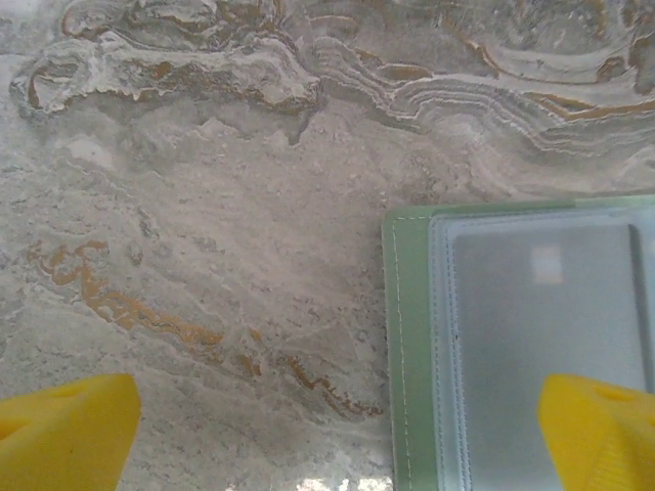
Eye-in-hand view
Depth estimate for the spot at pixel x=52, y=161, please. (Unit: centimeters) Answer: 13.4 centimeters
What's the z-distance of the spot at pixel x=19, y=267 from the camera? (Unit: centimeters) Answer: 13.2 centimeters
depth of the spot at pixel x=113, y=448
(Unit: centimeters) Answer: 8.5 centimeters
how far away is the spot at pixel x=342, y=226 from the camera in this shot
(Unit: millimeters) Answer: 127 millimeters
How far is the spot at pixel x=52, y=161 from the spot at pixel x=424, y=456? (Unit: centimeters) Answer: 15.3 centimeters
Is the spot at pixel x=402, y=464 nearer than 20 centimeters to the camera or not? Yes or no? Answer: yes
